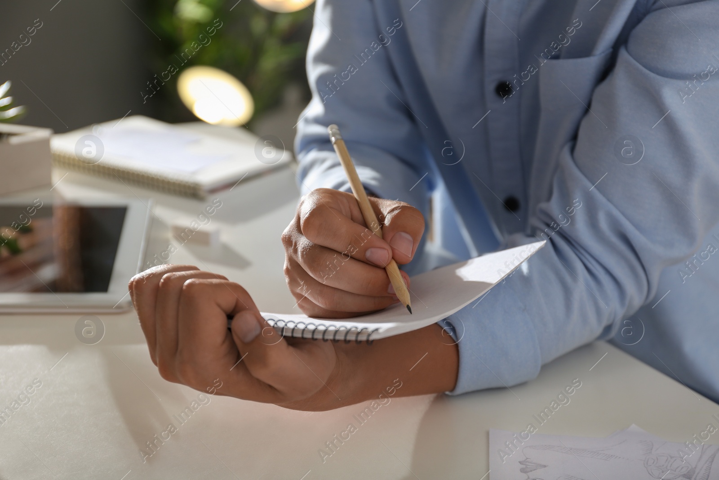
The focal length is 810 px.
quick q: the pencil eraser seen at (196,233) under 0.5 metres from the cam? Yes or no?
no
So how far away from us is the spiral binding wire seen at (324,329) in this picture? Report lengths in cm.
In camera coordinates, the spiral binding wire seen at (324,329) has a depth of 50.0 centimetres.
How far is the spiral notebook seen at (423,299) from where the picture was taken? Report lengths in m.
The spiral notebook seen at (423,299) is at a depth of 0.553 metres.
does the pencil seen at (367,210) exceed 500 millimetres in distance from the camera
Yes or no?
yes
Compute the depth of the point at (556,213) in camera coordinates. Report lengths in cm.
In camera coordinates, the point at (556,213) has a depth of 62.5 centimetres.
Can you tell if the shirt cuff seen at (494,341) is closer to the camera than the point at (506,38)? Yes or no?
yes
